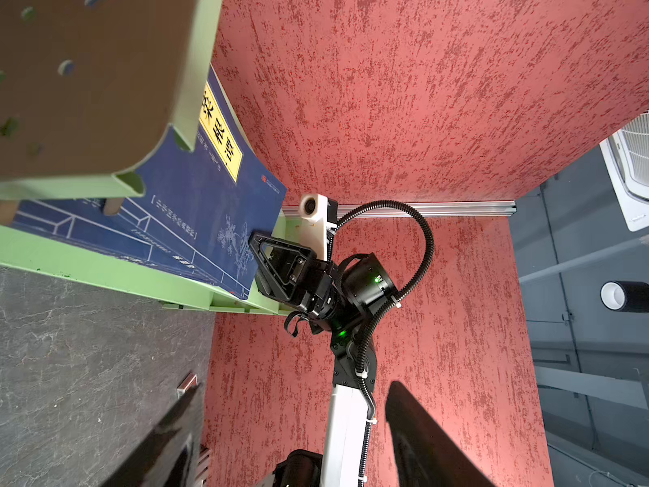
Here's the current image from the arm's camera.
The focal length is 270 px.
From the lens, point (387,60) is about 442 millimetres away.
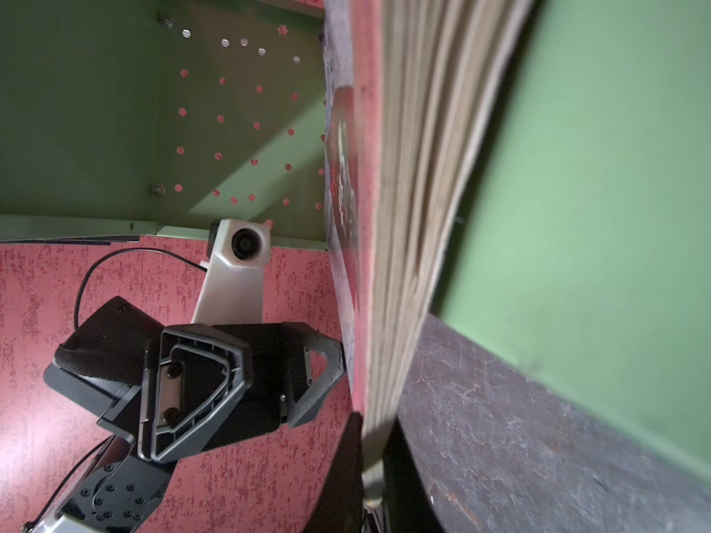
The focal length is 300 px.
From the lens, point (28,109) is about 137 millimetres away.
